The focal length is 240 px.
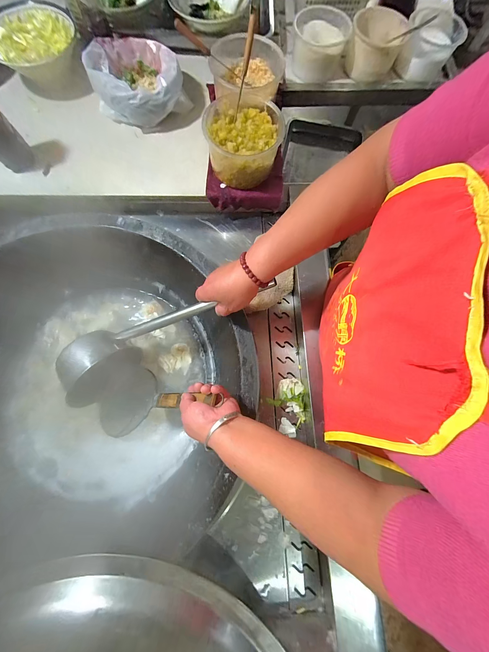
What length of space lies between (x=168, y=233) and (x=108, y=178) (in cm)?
20.7

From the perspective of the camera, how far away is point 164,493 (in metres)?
0.48

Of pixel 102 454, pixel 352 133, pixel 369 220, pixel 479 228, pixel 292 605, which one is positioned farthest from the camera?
pixel 352 133

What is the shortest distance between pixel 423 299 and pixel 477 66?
0.647 ft

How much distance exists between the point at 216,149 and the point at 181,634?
0.77 metres

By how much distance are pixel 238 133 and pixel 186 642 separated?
0.84 meters

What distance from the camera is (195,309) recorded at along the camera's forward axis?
1.413 ft

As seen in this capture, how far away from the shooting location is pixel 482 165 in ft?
0.55

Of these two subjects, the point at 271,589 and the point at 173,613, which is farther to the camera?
the point at 271,589

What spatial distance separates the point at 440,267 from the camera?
0.576 feet

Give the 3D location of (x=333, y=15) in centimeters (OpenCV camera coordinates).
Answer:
(22.0, -76.8, 60.0)

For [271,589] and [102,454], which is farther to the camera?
[102,454]

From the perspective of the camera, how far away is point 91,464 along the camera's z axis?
0.51 m

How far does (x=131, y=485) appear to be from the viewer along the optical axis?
499 millimetres

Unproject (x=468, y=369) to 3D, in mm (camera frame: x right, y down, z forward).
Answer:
(139, 27, 151)

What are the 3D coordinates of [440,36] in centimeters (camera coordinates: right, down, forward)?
(47.6, -70.4, 59.1)

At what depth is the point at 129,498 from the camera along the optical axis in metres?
0.49

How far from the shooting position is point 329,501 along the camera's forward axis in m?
0.26

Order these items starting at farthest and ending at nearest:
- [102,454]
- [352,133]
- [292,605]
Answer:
[352,133] > [102,454] > [292,605]

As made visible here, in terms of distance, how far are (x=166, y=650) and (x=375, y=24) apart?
1294 millimetres

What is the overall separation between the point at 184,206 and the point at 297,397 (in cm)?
50.6

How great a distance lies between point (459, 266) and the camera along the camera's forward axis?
0.17m

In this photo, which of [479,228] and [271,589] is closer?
[479,228]
